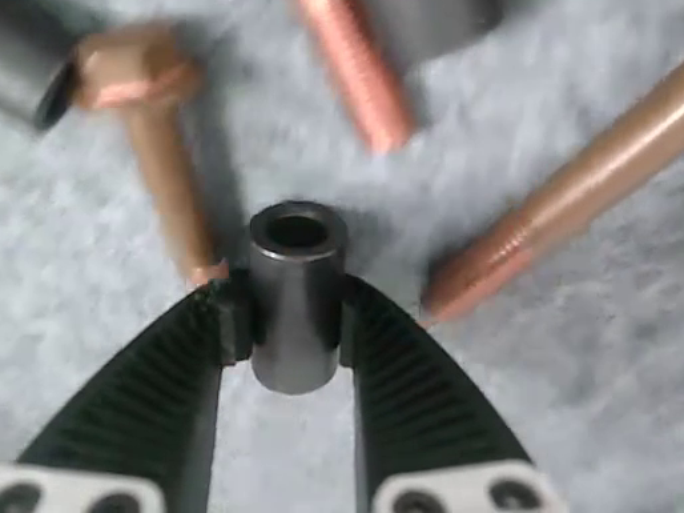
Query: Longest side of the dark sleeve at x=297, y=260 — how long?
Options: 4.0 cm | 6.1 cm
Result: 4.0 cm
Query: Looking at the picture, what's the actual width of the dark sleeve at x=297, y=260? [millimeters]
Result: 16 mm
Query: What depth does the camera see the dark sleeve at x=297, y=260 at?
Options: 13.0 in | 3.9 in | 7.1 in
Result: 3.9 in
